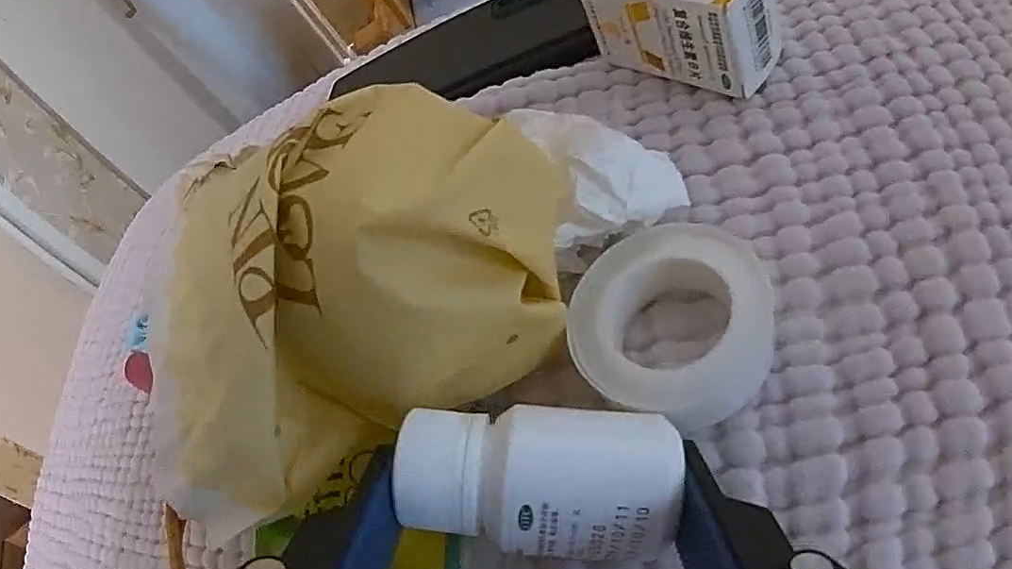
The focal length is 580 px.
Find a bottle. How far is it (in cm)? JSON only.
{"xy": [554, 483], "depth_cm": 9.4}
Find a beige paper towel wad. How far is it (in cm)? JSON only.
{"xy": [365, 270], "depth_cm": 9.6}
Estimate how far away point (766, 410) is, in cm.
11.6
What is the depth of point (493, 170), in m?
0.103
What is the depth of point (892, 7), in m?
0.156
